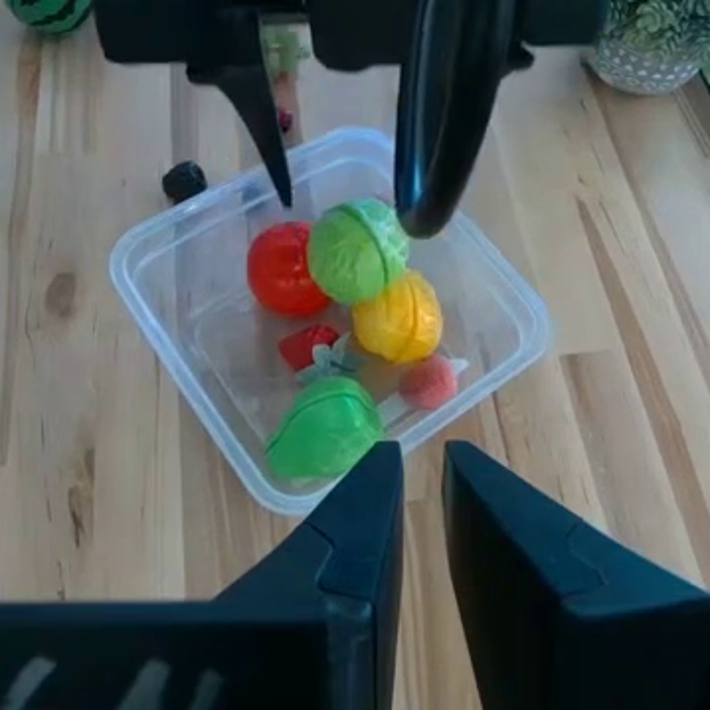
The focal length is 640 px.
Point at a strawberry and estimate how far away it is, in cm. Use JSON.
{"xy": [299, 345], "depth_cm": 35.6}
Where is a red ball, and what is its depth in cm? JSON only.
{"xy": [289, 295], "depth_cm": 34.6}
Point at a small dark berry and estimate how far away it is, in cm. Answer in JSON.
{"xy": [184, 180], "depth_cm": 40.2}
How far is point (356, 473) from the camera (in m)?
0.090
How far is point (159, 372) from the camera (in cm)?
35.7
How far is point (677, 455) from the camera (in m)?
0.369
